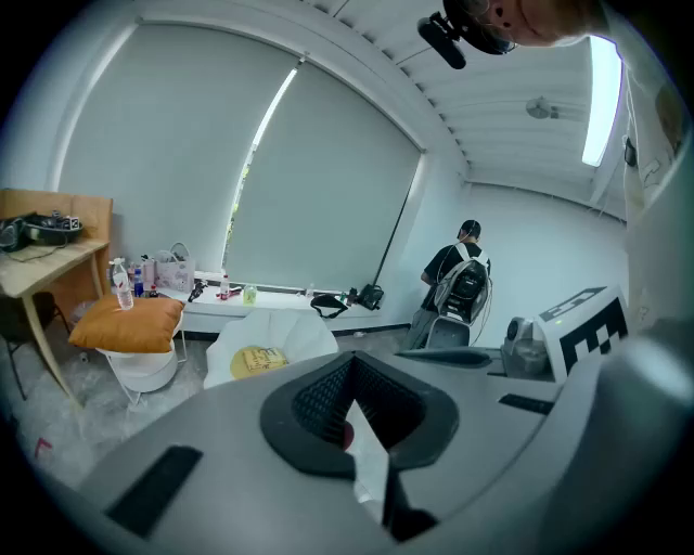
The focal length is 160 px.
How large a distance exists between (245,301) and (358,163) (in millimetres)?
1667

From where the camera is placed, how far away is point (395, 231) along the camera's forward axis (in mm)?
2114

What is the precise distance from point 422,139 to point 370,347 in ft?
9.179

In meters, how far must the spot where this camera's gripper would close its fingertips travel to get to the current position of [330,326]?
1.753

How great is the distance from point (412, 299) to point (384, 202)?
64.18 inches

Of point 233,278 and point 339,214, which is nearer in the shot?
point 233,278

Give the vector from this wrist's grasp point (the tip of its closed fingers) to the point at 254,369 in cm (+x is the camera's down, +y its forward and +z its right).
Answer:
(50.2, 70.2, -57.3)

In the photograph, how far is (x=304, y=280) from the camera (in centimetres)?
162.4

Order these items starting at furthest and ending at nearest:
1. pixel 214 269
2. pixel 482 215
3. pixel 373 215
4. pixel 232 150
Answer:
pixel 482 215 > pixel 373 215 > pixel 214 269 > pixel 232 150

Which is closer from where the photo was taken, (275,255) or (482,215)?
(275,255)

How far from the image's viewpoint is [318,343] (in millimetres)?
1010

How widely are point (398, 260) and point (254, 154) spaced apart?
1.896 m

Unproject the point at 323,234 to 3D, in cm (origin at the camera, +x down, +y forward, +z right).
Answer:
(-40.2, 156.4, -25.5)

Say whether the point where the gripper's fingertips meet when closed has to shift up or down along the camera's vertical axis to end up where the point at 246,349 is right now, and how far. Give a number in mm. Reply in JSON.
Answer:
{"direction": "down", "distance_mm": 446}

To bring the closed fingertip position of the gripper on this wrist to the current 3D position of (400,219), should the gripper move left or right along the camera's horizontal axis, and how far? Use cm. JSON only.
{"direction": "right", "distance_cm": 67.2}

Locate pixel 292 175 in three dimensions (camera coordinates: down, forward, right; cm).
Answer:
(-83.9, 119.7, -47.8)

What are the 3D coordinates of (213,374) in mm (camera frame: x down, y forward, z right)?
(581, 706, -800)

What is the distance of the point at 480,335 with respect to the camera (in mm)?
2121

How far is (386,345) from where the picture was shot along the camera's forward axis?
2138mm

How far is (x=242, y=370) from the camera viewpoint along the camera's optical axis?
79.5 cm

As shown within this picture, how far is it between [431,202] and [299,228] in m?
1.751

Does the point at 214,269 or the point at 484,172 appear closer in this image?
the point at 214,269

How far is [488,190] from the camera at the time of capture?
2.100 meters

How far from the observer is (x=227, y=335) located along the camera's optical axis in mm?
947

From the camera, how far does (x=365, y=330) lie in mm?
2200

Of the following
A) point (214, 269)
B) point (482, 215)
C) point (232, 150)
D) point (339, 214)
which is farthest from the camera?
point (482, 215)

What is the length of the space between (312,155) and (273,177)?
1.289 ft
